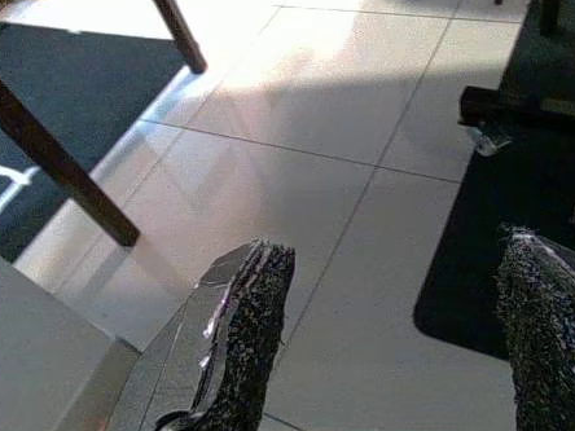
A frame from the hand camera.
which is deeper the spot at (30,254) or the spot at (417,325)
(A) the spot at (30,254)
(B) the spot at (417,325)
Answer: A
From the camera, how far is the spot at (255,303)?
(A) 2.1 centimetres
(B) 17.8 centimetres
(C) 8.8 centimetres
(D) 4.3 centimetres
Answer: C
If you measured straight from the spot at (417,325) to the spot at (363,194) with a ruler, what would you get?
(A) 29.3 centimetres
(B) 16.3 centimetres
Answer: A
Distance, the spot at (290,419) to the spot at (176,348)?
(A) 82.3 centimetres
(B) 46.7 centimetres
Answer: A
